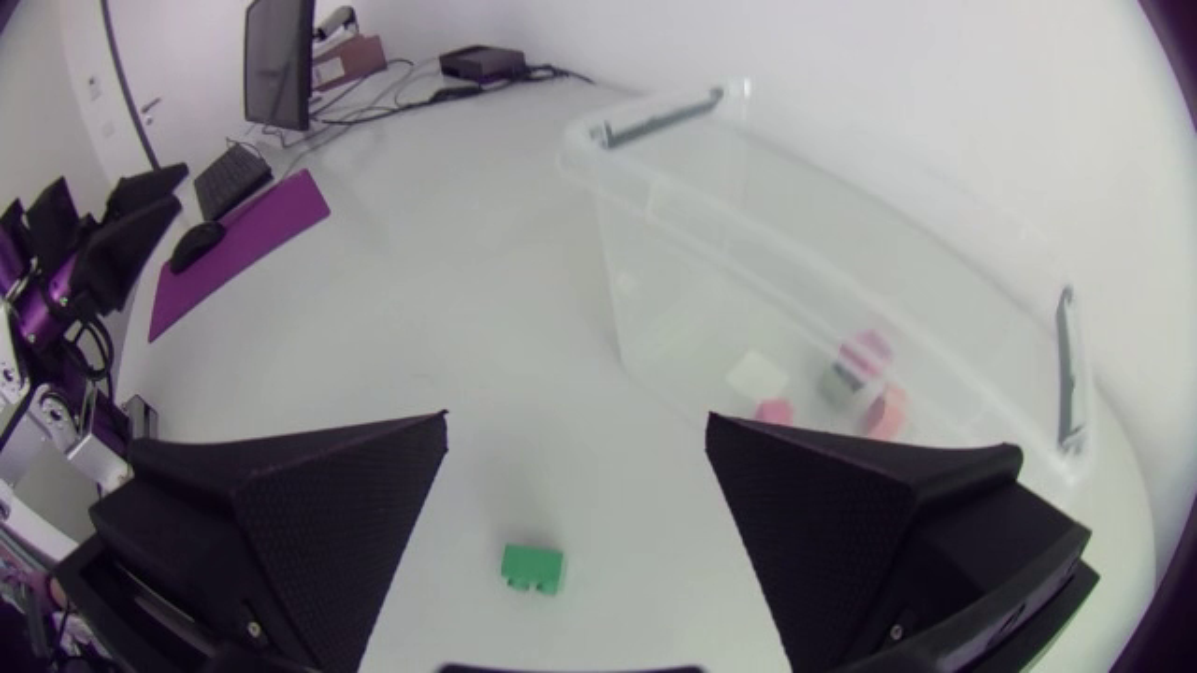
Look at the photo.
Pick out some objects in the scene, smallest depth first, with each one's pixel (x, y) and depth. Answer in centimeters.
1. pink block: [868, 354]; 12.4 cm
2. pink block: [883, 421]; 14.2 cm
3. green block: [522, 567]; 19.9 cm
4. purple mouse pad: [294, 204]; 54.6 cm
5. black monitor: [277, 57]; 62.2 cm

